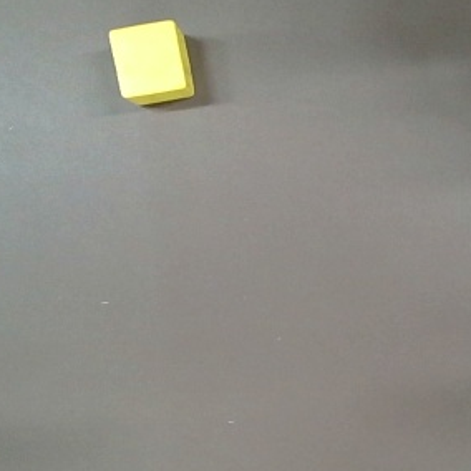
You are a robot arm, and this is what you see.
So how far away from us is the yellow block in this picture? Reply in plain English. Measured from the camera, the yellow block is 46.3 cm away.
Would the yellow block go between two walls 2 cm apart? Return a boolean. False
